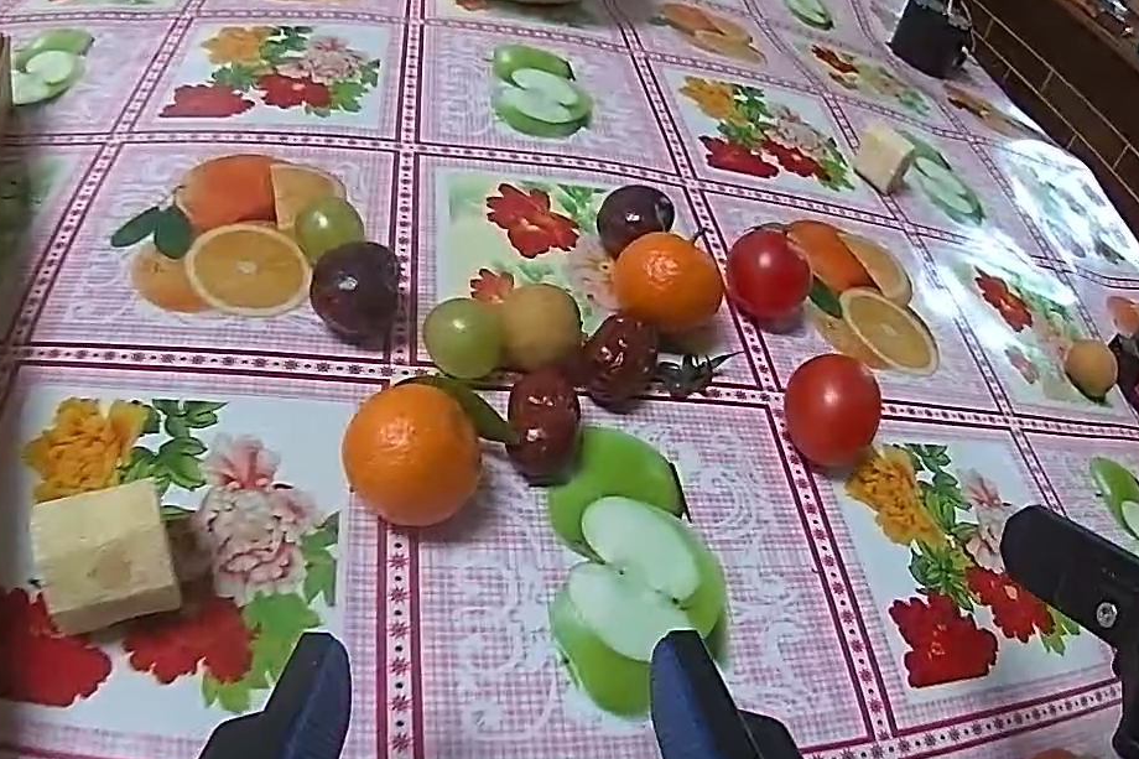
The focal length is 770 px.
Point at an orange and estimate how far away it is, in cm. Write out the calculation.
Location: (409, 442)
Opposite edges: (363, 403), (463, 504)
Span in the image = √((463 - 363)² + (504 - 403)²) = 142 px
Real span ≈ 3.4 cm
Distance = focal length × real span / span in the image = 770 × 3.4 / 142 = 18.4 cm
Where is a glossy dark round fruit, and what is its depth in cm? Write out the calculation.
Location: (353, 286)
Opposite edges: (348, 339), (361, 240)
Span in the image = √((361 - 348)² + (339 - 240)²) = 100 px
Real span ≈ 3.0 cm
Distance = focal length × real span / span in the image = 770 × 3.0 / 100 = 23.1 cm
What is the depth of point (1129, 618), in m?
0.11
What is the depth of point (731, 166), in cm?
33.3
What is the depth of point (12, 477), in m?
0.18
